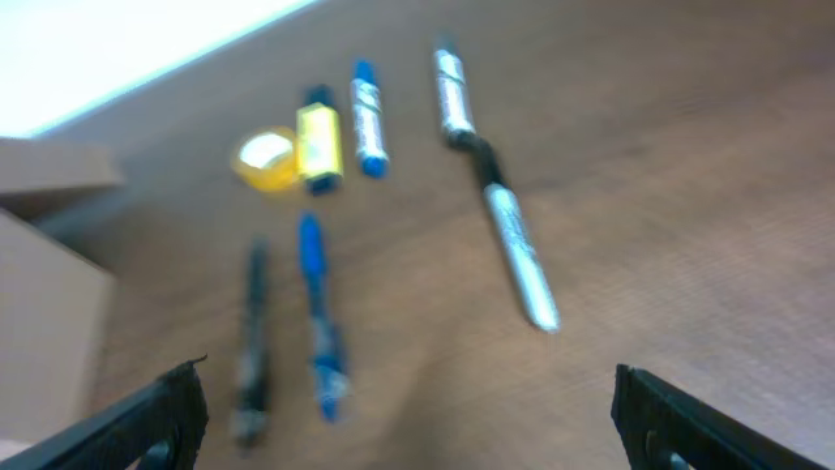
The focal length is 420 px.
what depth is the yellow highlighter at (320, 149) at
Reply in plain English. -> The camera is 12.5 inches from the yellow highlighter at (320, 149).
I'd like to know the width of the yellow highlighter at (320, 149). Reply in plain English. -> Around 1.3 inches, I'd say.
Say which is nearer to the lens: the blue pen at (329, 360) or the blue-capped whiteboard marker at (372, 156). Reply in plain English. -> Going with the blue pen.
